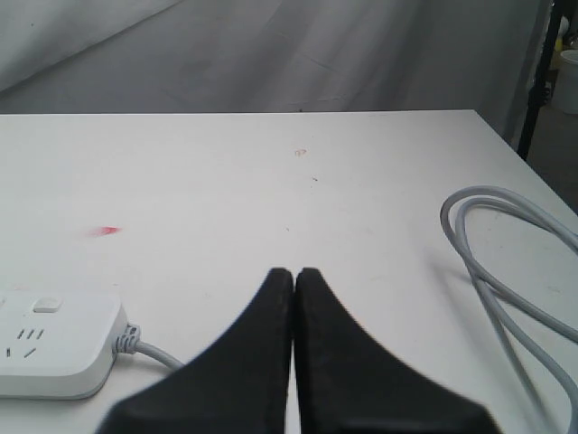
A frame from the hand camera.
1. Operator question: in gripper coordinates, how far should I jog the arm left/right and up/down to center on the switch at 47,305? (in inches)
left by 6.6 in, then down by 4.2 in
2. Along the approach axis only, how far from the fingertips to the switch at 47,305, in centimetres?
17.0 cm
